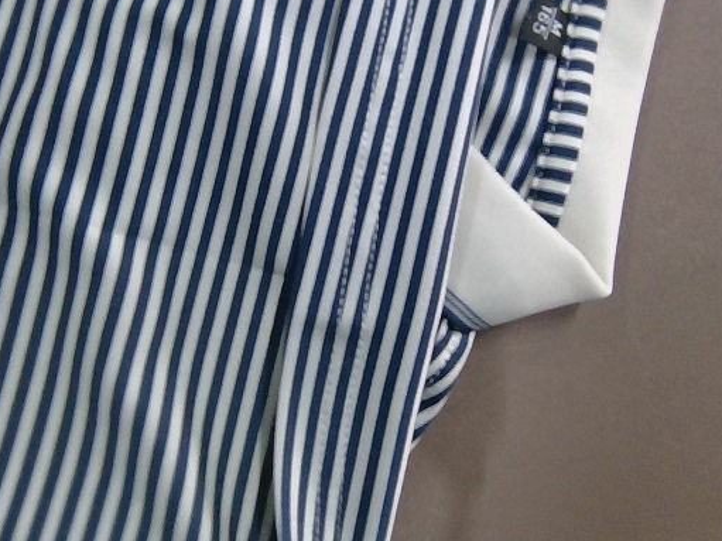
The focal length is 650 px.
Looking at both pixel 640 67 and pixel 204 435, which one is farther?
pixel 640 67

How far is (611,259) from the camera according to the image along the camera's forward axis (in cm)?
19.2

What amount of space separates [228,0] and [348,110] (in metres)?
0.043

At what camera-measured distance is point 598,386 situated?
0.663ft

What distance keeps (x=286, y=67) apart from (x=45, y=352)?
0.321 ft

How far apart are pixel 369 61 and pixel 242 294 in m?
0.073

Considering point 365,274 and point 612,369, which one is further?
point 612,369

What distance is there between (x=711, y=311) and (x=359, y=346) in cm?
11.6

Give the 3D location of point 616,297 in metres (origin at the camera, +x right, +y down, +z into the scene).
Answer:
(0.079, 0.008, 0.203)

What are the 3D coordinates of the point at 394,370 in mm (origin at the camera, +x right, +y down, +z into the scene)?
(9, 27, 175)

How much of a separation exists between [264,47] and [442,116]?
0.052 meters

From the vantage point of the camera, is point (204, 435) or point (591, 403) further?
point (591, 403)

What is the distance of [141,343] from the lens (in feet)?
0.554

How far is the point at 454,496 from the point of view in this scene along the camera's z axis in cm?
19.3

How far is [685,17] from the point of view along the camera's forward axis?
0.209 meters

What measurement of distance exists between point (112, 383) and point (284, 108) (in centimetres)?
8.5

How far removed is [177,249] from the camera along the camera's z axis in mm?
174

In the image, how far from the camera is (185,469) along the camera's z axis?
0.168 meters

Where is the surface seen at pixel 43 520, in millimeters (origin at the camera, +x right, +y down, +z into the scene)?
(-79, 62, 163)

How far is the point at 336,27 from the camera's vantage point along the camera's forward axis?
17.8cm

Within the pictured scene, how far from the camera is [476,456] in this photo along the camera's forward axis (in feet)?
0.637
